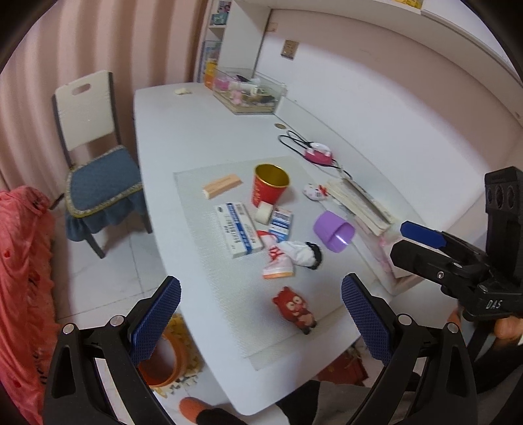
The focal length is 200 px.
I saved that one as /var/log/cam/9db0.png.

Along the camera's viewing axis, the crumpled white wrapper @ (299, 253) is 34.4 cm out.
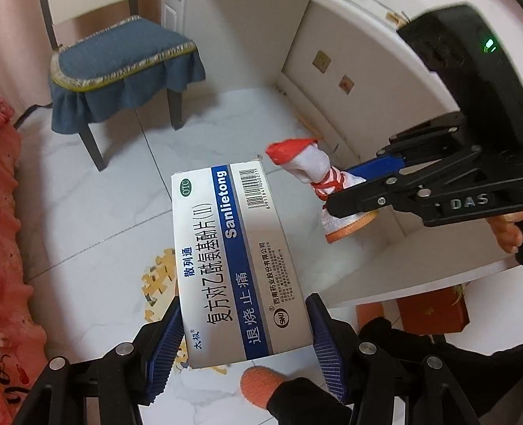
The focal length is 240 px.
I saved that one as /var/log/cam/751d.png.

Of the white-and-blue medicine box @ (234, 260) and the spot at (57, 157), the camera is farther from the spot at (57, 157).
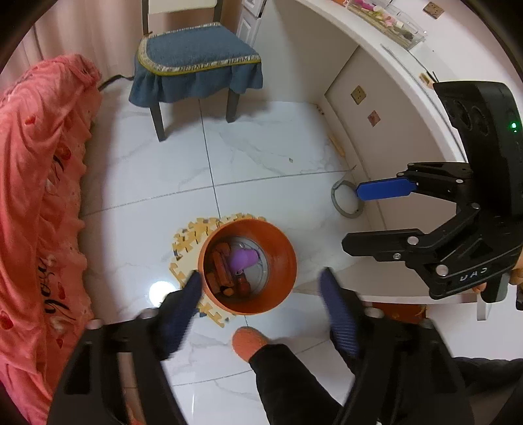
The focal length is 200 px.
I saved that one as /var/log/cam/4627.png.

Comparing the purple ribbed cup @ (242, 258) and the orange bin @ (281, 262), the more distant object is the purple ribbed cup.
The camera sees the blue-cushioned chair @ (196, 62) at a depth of 47.5 cm.
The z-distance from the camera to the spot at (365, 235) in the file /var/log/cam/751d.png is 94.4 cm.
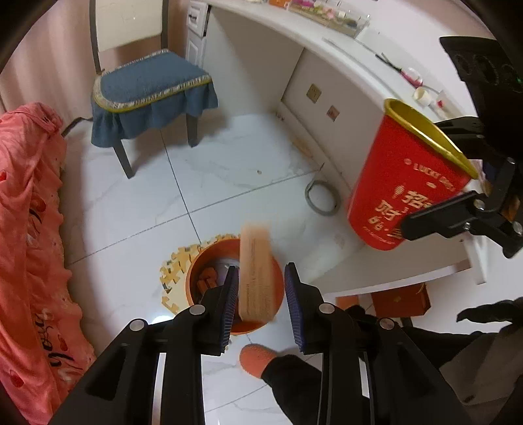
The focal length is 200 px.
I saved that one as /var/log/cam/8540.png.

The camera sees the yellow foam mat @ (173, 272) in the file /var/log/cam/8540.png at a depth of 65.3 cm.
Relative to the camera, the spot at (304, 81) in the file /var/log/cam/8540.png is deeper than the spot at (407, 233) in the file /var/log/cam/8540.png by 80.2 cm.
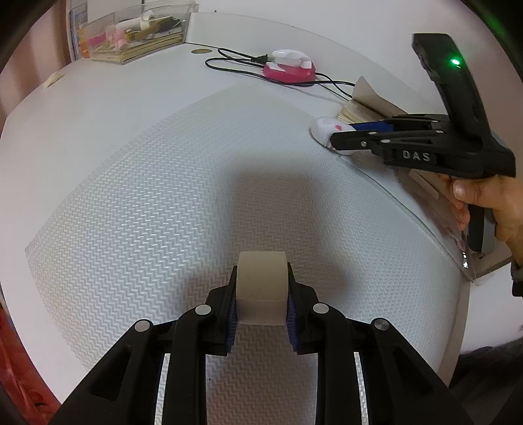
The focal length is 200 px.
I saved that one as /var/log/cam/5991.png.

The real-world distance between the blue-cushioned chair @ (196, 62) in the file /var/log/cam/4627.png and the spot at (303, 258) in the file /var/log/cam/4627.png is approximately 85.0 cm.
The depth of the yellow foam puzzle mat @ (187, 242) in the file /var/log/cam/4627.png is 68.3 cm.
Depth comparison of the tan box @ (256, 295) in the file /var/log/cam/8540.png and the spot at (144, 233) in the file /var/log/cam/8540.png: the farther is the spot at (144, 233) in the file /var/log/cam/8540.png.
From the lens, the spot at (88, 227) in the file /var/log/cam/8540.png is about 64.0 cm away.
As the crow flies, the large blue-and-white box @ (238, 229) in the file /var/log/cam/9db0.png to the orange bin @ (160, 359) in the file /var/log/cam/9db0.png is 72.8 cm.
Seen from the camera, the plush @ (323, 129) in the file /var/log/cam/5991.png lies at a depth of 18.4 cm.
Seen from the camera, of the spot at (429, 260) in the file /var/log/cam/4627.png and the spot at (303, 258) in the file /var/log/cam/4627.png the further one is the spot at (303, 258) in the file /var/log/cam/4627.png.
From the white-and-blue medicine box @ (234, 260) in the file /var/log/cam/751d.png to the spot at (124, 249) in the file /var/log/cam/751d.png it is 71.7 cm.
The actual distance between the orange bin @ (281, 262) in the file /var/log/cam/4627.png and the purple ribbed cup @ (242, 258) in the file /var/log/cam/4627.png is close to 15.8 cm.
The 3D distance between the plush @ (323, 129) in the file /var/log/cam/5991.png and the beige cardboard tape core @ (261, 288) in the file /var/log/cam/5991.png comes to 17.0 cm.
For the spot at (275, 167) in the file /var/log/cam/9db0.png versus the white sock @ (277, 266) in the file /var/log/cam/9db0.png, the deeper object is the spot at (275, 167) in the file /var/log/cam/9db0.png.
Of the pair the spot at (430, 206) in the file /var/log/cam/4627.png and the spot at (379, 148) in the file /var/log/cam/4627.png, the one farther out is the spot at (379, 148) in the file /var/log/cam/4627.png.
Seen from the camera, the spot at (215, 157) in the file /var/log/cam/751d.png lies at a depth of 91.5 cm.
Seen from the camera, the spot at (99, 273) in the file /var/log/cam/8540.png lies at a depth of 59.8 cm.
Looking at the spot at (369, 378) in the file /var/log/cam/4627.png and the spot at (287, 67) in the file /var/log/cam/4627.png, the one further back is the spot at (287, 67) in the file /var/log/cam/4627.png.
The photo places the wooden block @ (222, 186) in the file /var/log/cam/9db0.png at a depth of 42.3 cm.
